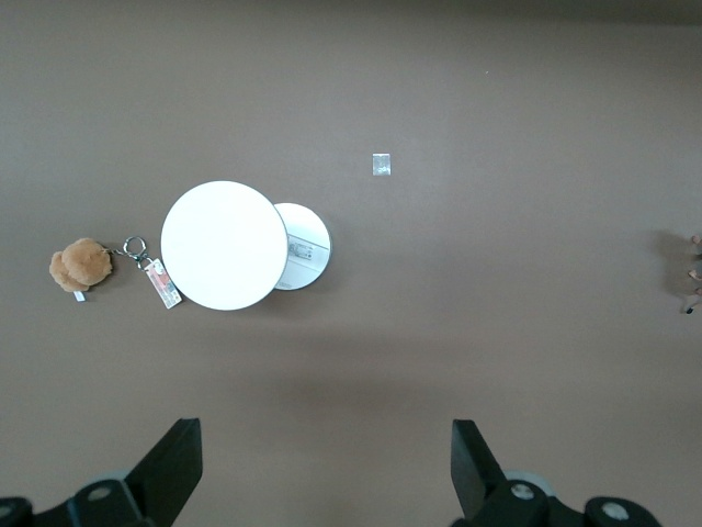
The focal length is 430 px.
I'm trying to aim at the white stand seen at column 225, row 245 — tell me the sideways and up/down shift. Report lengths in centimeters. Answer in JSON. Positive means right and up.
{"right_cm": -11, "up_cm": 6}
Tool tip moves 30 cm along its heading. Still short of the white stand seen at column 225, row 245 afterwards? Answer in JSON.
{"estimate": false}
